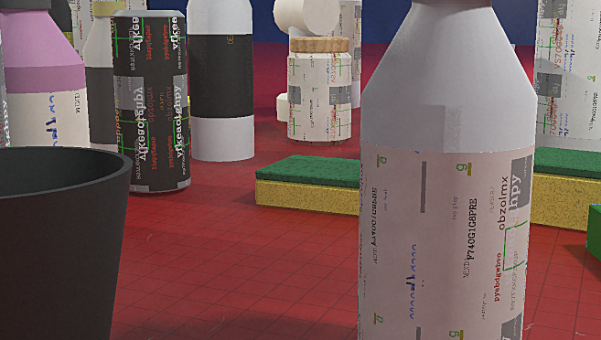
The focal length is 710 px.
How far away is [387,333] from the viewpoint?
0.235m

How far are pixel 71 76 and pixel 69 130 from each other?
0.102 feet

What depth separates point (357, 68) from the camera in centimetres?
104.0

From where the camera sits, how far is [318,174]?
476mm

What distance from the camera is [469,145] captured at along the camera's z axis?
0.699 feet

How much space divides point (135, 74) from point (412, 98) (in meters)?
0.324

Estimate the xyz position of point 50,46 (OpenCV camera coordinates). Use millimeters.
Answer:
(-141, -70, 402)

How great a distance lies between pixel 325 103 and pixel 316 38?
65 mm

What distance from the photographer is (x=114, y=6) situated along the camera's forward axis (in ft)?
2.111

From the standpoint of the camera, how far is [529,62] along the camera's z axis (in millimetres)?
2199

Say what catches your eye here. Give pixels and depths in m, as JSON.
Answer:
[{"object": "jar", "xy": [319, 90], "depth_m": 0.713}, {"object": "can", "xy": [152, 99], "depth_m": 0.503}, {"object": "bottle", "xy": [445, 190], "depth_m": 0.216}]

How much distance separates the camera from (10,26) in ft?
1.304

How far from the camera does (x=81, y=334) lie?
0.237 meters

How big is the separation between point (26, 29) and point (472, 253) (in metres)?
0.293

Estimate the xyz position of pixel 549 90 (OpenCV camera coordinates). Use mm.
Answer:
(191, -61, 540)
